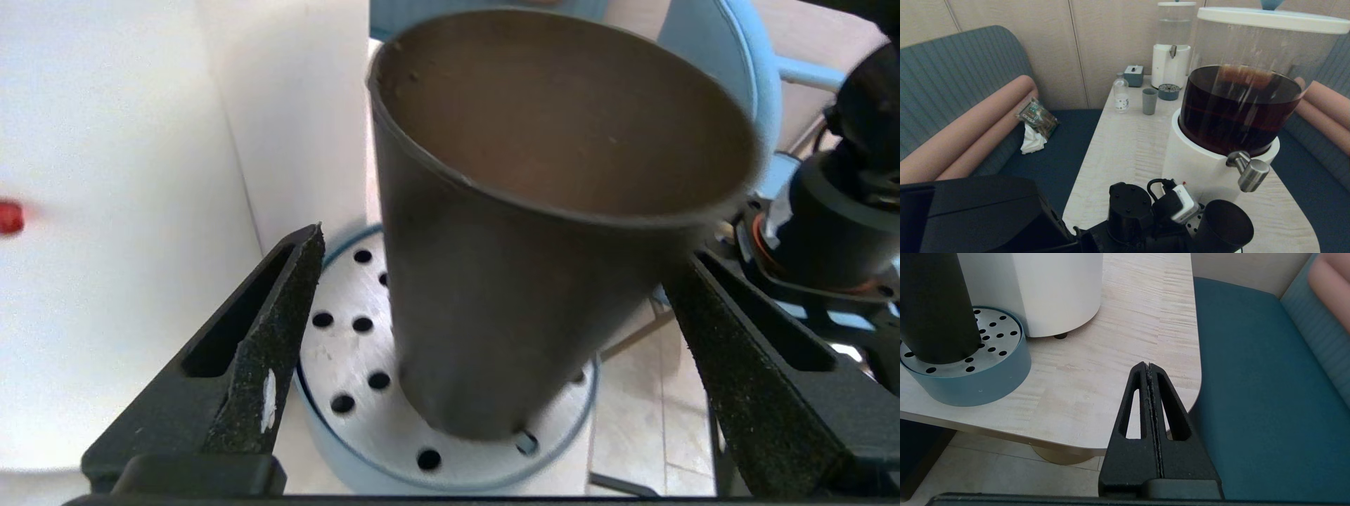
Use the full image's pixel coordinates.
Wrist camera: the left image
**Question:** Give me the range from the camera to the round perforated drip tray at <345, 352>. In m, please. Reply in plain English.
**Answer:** Estimated at 0.172 m.

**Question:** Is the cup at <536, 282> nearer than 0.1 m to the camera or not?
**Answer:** yes

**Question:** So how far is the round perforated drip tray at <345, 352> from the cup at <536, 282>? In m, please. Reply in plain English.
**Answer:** Approximately 0.110 m.

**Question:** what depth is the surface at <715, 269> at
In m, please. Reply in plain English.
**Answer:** Depth: 0.107 m.

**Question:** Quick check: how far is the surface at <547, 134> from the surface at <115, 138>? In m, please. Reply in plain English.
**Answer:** Best guess: 0.099 m.

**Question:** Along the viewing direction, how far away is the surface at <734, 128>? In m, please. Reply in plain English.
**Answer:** 0.093 m or so.

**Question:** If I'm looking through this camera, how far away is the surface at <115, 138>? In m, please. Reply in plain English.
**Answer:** Maybe 0.085 m.

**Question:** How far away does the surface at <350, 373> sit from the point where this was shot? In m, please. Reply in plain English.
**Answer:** 0.167 m, roughly.

